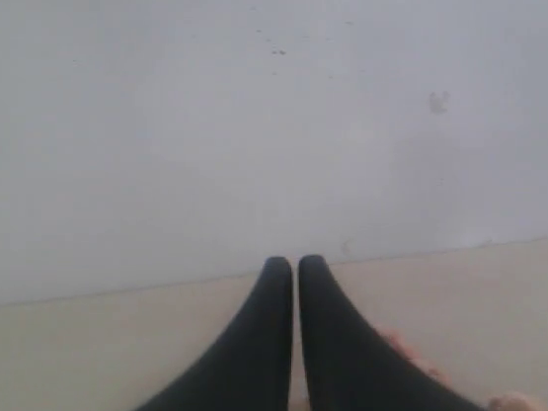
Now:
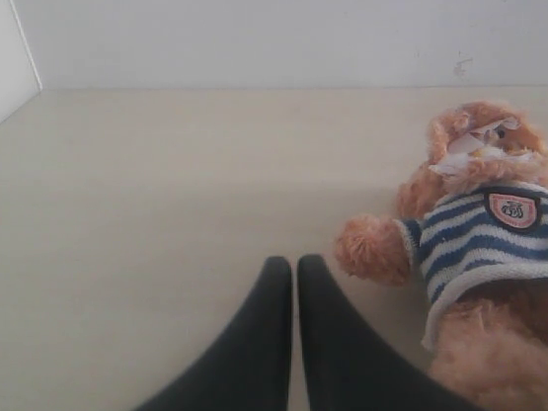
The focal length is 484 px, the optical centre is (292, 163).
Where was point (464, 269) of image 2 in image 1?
out of view
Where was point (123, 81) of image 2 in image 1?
[16, 299]
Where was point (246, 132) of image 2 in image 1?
[149, 346]
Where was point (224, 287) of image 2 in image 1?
out of view
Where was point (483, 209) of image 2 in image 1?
out of view
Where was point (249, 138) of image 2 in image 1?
[152, 354]
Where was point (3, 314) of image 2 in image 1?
out of view
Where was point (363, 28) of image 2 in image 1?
[253, 221]
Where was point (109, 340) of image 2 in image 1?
out of view
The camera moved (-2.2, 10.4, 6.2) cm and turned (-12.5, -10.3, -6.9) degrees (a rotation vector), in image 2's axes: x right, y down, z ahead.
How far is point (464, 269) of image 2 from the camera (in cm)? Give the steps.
Same point in image 1: out of view, so can't triangulate
Estimated depth ≈ 27.5 cm
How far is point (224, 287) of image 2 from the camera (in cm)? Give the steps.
Same point in image 1: out of view, so can't triangulate
Estimated depth ≈ 36.6 cm
